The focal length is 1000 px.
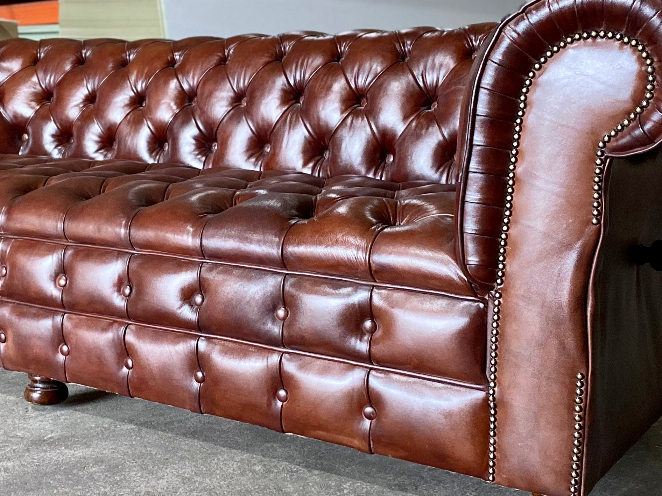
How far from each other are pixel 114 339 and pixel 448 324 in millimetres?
710

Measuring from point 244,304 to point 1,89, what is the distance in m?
1.64

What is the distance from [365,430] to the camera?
1.70m

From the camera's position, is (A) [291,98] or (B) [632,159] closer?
(B) [632,159]

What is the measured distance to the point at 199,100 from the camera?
266 centimetres

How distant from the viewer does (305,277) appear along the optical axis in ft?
5.71

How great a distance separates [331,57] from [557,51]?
1.06 metres

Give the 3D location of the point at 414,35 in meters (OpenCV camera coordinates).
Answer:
(0.20, -0.51, 2.41)

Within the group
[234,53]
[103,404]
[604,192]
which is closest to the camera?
[604,192]

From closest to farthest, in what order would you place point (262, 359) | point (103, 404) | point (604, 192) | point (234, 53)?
1. point (604, 192)
2. point (262, 359)
3. point (103, 404)
4. point (234, 53)

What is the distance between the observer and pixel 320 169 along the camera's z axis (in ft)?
8.07

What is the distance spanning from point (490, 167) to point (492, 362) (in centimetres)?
30

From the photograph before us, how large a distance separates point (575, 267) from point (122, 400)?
1.13 metres

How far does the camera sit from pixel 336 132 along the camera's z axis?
2434 mm

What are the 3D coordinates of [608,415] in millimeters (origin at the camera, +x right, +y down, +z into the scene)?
(432, 262, 1619)

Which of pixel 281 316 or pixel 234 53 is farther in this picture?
pixel 234 53

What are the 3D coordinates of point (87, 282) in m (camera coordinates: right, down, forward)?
(-0.49, 0.07, 1.97)

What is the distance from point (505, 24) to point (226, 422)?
3.36 feet

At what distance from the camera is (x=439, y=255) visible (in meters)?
1.61

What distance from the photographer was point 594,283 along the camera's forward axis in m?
1.51

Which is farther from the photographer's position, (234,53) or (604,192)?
(234,53)

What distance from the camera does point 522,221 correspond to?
1.54 metres

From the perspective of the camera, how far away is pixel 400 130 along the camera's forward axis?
2.34 m
